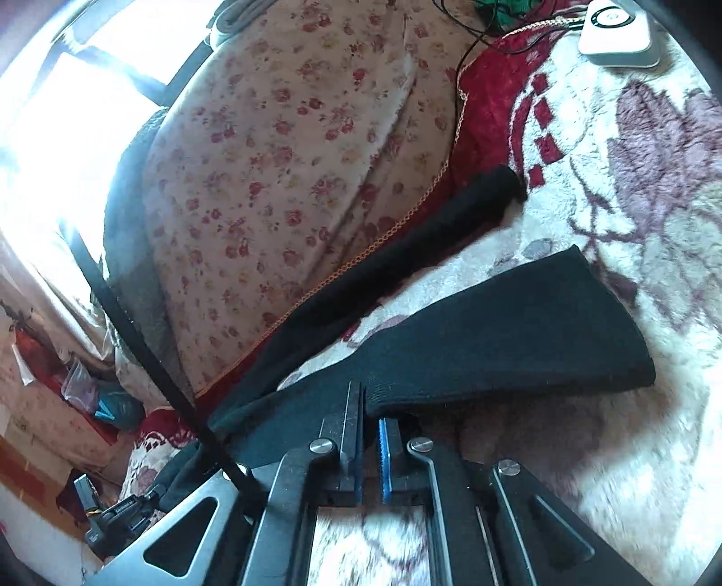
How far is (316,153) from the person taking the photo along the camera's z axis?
14.10 inches

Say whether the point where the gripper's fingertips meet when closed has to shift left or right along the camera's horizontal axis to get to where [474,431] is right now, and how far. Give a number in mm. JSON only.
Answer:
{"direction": "right", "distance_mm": 54}

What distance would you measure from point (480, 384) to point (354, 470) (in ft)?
0.202

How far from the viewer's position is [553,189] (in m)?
0.165

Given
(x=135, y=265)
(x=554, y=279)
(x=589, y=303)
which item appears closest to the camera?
(x=589, y=303)

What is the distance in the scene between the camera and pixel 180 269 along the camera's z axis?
0.488 m

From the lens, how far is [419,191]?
32.8cm

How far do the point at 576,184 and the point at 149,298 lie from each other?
2.486 ft

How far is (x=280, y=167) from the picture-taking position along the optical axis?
0.383 m

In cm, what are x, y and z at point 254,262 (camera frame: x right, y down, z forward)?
(-17.8, -9.5, 42.7)

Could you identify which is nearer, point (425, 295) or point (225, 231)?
point (425, 295)

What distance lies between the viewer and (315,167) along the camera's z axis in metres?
0.361

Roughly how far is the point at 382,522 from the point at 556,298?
147 mm

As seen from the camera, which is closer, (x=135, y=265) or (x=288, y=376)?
(x=288, y=376)

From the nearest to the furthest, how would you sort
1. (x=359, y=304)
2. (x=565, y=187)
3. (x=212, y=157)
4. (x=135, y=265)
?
1. (x=565, y=187)
2. (x=359, y=304)
3. (x=212, y=157)
4. (x=135, y=265)

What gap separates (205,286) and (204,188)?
0.621 feet

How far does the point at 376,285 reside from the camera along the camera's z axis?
281 mm

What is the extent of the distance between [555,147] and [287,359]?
336mm

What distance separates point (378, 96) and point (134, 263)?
24.67 inches

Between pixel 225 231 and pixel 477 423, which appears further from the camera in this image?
pixel 225 231

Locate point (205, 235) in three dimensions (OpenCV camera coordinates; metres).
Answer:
(-0.293, -0.157, 0.443)

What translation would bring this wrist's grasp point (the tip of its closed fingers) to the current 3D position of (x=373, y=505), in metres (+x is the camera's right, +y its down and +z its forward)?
(0.005, 0.067, 0.001)

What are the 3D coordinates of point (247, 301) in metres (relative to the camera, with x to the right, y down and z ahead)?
(-0.199, -0.033, 0.453)

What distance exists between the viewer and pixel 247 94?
0.326 meters

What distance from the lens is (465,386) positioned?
0.356 feet

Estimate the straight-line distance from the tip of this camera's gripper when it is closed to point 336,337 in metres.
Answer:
0.169

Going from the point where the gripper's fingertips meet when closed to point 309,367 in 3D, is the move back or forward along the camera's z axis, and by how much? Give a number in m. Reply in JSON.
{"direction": "forward", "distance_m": 0.157}
